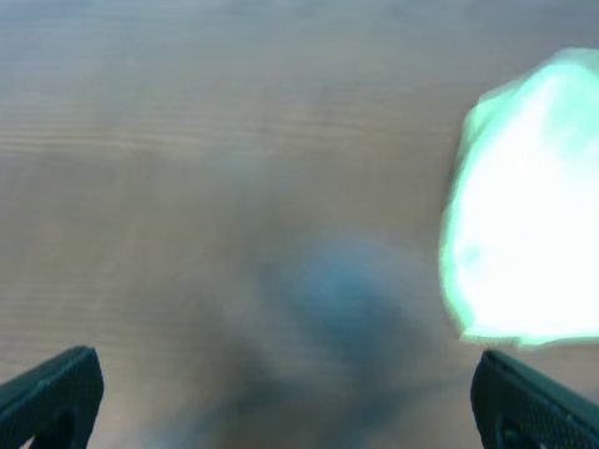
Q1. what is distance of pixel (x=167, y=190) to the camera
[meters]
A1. 0.297 m

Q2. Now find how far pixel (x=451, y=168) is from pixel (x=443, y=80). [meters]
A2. 0.124 m

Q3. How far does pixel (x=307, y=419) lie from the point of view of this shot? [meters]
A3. 0.211 m

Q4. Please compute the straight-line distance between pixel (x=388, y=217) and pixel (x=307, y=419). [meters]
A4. 0.149 m

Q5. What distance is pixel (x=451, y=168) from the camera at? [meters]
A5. 0.331 m

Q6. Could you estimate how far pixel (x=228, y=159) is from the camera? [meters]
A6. 0.320 m

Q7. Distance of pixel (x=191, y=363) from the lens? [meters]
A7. 0.223 m

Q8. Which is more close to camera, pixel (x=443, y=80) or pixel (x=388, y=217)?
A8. pixel (x=388, y=217)

